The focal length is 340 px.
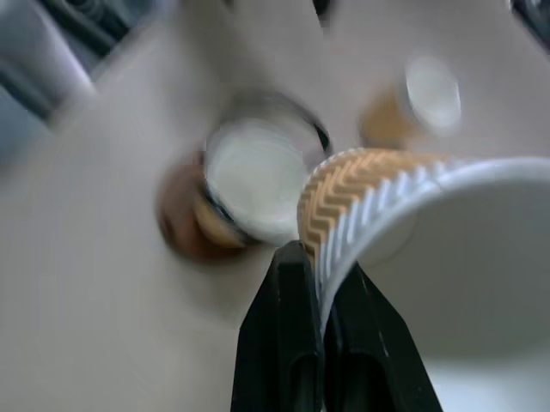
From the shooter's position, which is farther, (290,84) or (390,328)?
(290,84)

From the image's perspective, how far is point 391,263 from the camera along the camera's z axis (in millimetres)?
125

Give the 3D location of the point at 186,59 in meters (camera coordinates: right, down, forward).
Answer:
(-0.080, -0.138, 0.318)

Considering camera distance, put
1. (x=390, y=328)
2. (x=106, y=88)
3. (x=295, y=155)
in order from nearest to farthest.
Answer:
(x=390, y=328) < (x=295, y=155) < (x=106, y=88)

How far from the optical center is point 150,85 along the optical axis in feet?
0.982

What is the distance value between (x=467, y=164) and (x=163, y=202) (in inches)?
10.10

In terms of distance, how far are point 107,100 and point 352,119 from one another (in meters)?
0.254

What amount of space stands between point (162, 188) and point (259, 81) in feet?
0.499

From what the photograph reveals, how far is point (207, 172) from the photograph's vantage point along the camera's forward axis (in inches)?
8.26

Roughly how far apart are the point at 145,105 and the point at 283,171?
149mm

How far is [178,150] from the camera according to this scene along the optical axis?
0.299 m

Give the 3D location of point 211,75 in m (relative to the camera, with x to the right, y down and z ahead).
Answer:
(-0.057, -0.126, 0.327)

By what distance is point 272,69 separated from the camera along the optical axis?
0.358m

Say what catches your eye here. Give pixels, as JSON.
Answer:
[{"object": "cup wall", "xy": [404, 215]}]

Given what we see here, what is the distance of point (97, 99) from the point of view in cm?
27.9

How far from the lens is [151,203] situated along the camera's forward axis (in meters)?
0.281

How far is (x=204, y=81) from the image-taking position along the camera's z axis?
1.058 ft

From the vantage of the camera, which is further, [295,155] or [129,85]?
[129,85]
